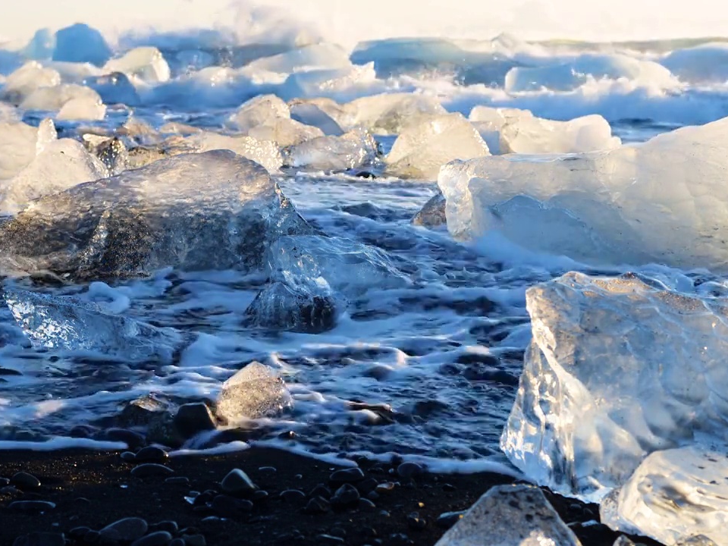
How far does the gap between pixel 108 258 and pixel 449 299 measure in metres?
1.52

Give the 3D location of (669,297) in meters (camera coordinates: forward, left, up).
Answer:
(2.44, -0.78, -0.06)

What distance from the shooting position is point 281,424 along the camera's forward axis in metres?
2.56

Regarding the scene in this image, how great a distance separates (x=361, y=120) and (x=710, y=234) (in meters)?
7.69

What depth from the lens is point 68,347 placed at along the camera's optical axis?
3171mm

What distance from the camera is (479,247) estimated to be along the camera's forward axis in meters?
4.85

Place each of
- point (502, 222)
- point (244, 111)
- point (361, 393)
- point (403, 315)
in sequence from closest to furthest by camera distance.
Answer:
1. point (361, 393)
2. point (403, 315)
3. point (502, 222)
4. point (244, 111)

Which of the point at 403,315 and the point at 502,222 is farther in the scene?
the point at 502,222

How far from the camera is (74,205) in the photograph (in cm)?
446

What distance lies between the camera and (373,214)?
577cm

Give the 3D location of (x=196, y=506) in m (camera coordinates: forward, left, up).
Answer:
(2.08, 0.36, -0.50)

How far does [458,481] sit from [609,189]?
106 inches

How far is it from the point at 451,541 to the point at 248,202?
9.54 feet

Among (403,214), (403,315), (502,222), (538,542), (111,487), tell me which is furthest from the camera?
(403,214)

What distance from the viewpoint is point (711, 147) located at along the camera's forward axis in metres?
4.47

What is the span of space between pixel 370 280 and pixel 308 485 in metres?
1.88

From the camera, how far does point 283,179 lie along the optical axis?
726 centimetres

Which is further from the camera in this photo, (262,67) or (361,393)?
(262,67)

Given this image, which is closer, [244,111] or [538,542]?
[538,542]

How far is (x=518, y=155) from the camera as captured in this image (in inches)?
193

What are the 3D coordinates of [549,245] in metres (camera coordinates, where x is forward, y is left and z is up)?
(4.72, -0.91, 0.14)

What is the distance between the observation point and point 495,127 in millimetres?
9042

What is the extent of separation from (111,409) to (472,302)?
1.74 metres
